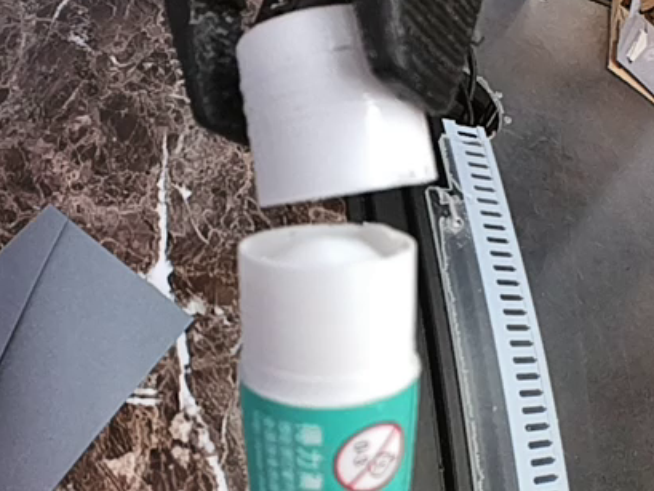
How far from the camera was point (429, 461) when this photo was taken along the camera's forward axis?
27.7 centimetres

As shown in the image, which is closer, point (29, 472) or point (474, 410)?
point (29, 472)

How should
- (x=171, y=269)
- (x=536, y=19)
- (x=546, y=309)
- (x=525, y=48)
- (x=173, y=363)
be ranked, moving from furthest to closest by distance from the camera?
(x=536, y=19) → (x=525, y=48) → (x=546, y=309) → (x=171, y=269) → (x=173, y=363)

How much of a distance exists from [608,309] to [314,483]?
1.226 feet

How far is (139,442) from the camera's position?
0.795ft

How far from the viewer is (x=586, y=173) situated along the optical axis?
0.443 meters

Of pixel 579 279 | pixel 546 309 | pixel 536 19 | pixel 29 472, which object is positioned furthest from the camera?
pixel 536 19

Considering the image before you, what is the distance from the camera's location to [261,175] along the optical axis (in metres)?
0.066

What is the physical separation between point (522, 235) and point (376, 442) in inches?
13.63

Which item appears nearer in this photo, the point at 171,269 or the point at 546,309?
the point at 171,269

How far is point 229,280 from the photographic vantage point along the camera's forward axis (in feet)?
0.985

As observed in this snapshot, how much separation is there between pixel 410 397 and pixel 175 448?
216 mm

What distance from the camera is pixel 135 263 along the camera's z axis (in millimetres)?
289

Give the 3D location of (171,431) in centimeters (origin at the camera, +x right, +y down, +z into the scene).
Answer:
(-7.5, 9.0, 25.0)

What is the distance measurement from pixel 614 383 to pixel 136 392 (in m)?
0.306

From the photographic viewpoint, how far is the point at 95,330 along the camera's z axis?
26.0 centimetres

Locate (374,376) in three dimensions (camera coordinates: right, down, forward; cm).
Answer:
(0.5, 1.5, 6.0)

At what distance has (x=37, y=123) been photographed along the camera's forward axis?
12.40 inches

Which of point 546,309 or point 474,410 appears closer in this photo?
point 474,410

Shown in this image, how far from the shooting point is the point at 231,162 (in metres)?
0.342

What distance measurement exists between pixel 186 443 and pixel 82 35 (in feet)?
0.989

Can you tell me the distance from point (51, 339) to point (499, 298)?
0.878ft

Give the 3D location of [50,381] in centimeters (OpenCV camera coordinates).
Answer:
(-13.5, 6.6, 23.9)
